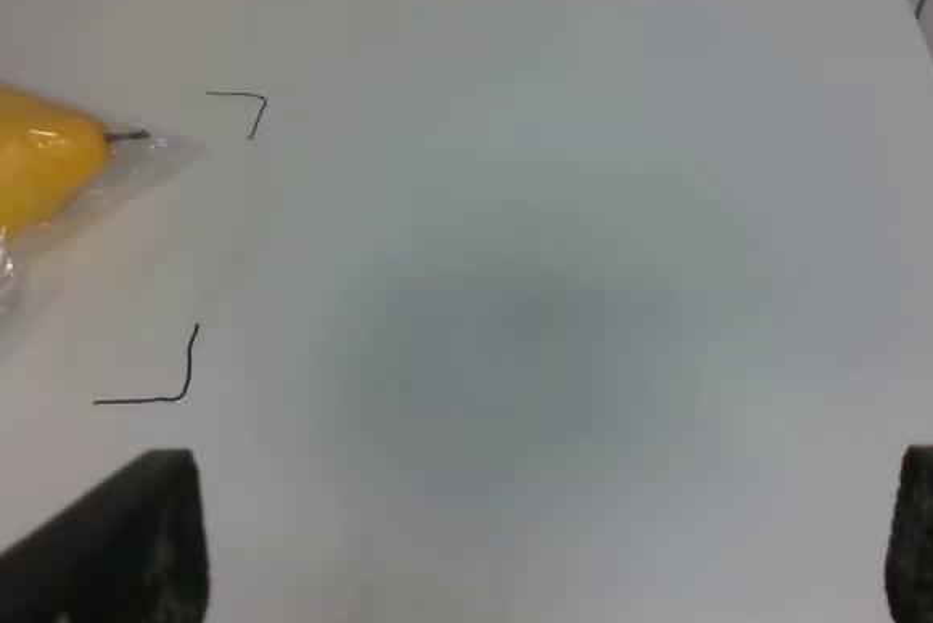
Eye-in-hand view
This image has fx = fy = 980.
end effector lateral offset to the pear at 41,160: 221 mm left
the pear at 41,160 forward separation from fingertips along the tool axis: 366 mm
